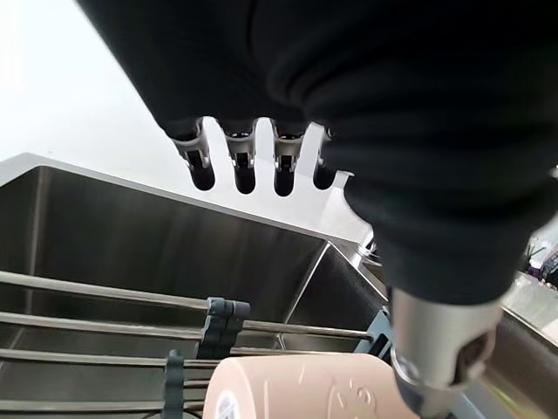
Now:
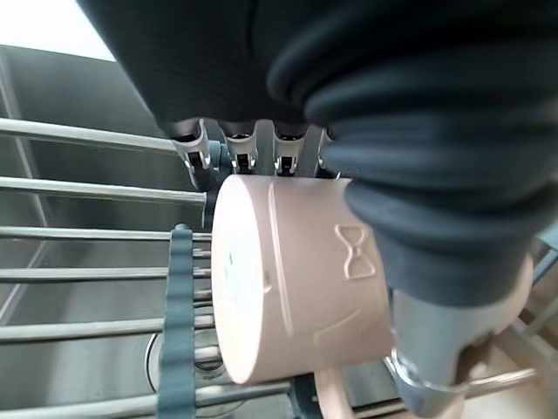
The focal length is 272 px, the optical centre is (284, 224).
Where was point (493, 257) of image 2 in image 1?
on the gripper
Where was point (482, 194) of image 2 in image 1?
on the gripper
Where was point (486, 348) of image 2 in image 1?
on the gripper
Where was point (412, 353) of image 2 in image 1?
on the gripper
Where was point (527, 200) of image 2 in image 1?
on the gripper
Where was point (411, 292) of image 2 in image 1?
on the gripper
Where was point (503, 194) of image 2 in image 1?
on the gripper
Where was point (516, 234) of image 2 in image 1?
on the gripper
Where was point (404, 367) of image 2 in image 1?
on the gripper
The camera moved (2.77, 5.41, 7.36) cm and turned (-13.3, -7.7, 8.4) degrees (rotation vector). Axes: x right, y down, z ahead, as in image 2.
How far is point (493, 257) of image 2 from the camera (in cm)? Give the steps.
Match in image 1: it moves with the camera, so can't triangulate
Depth by eye ≈ 5.6 cm
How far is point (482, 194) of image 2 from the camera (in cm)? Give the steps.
Match in image 1: it moves with the camera, so can't triangulate
Depth by eye ≈ 5.1 cm
